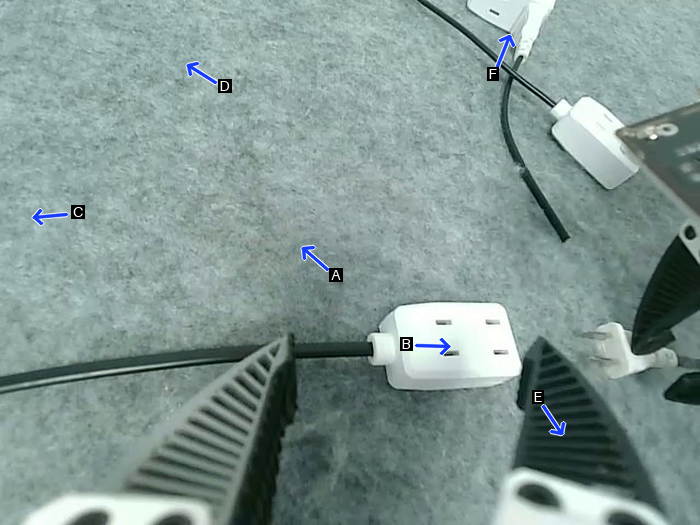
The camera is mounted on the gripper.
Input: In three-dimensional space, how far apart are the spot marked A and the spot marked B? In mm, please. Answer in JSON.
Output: {"estimate_mm": 69}
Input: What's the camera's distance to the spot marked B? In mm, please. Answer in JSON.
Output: {"estimate_mm": 178}
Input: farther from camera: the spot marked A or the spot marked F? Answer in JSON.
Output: {"estimate": "spot marked F"}
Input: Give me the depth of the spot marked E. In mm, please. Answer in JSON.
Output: {"estimate_mm": 96}
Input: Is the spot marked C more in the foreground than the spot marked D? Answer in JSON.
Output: {"estimate": true}
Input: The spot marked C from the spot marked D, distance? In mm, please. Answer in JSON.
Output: {"estimate_mm": 100}
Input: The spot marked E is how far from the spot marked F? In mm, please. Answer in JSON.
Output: {"estimate_mm": 298}
